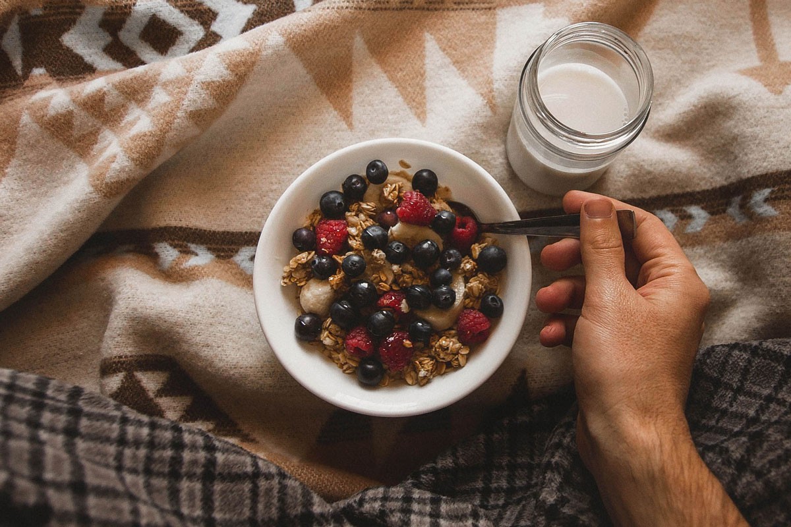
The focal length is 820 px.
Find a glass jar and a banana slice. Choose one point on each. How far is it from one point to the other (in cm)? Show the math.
Glass jar: pixel (578, 106), depth ≈ 45.2 cm
Banana slice: pixel (445, 313), depth ≈ 43.7 cm
Offset in the image plane ≈ 13.6 cm
Depth offset = 45.2 - 43.7 = 1.5 cm
Total distance = √(offset in the image plane² + depth offset²) = √(13.6² + 1.5²) = 13.7 cm
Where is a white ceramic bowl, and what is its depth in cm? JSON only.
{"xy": [286, 302], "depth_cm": 45.0}
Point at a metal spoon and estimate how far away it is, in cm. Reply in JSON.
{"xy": [546, 224], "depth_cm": 42.6}
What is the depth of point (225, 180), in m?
0.496
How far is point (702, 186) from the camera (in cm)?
48.9
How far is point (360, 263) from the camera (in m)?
0.426
